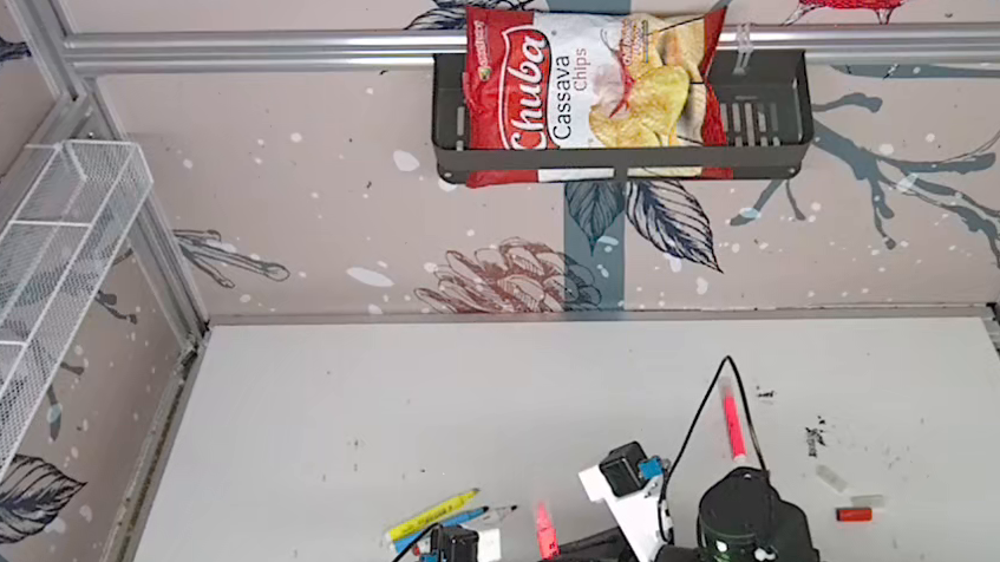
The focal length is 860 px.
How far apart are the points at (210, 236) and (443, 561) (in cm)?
74.1
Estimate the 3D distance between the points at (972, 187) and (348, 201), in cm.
81.5
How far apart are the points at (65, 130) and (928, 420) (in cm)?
108.9
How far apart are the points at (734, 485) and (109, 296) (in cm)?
85.2
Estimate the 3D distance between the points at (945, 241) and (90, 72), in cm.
109.2
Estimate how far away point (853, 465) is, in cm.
107.1
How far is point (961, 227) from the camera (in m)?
1.17
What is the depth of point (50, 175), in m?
0.89
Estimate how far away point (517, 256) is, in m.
1.21
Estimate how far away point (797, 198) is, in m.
1.14
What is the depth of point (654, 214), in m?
1.16
